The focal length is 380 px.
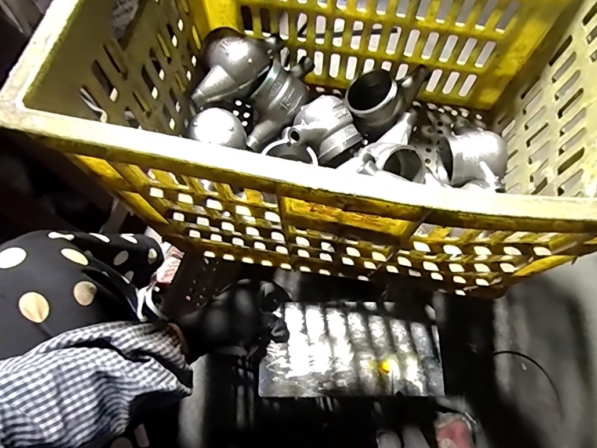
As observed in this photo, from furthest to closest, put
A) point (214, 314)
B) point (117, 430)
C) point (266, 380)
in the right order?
point (266, 380), point (214, 314), point (117, 430)

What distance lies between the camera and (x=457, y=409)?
27.28 inches

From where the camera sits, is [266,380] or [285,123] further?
[285,123]

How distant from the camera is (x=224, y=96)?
0.537m

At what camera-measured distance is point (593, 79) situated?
1.281ft

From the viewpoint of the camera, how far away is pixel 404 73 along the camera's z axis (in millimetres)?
588

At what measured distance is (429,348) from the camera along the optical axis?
0.498 meters

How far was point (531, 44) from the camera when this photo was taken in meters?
0.506

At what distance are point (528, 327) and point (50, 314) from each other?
0.848 m

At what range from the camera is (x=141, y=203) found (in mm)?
425

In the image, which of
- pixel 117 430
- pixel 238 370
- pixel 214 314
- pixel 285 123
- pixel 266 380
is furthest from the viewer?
pixel 238 370

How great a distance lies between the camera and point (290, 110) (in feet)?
1.843

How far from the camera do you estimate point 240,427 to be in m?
0.708

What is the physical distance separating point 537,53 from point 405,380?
1.554 feet

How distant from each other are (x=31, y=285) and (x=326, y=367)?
1.107 ft

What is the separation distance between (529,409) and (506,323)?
0.536ft

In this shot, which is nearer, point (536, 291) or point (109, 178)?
point (109, 178)

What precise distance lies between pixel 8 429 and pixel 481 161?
559 millimetres

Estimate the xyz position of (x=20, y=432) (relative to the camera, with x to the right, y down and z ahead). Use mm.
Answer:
(-197, 148, 279)

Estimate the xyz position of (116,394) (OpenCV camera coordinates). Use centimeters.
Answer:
(-16.0, 15.0, 34.1)

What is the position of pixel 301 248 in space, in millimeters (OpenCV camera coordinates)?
(5, 29, 457)

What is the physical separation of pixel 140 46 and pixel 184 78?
139mm
